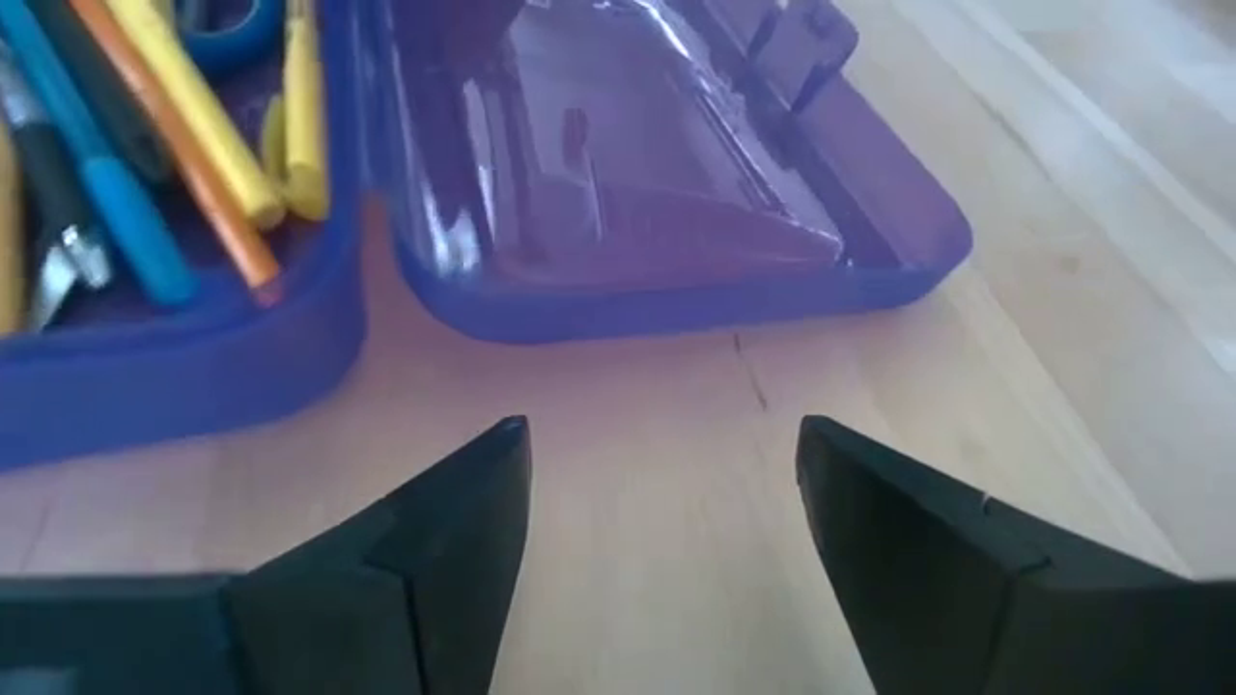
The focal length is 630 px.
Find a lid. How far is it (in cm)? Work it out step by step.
Position in the image: (657, 215)
Edges: (385, 171), (927, 171)
Apparent size = 927 - 385 = 542 px
Real size ~ 15.9 cm
Distance = focal length * real size / apparent size = 630 * 15.9 / 542 = 18.5 cm
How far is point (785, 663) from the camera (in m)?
0.11
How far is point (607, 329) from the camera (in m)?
0.15
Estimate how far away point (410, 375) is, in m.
0.14
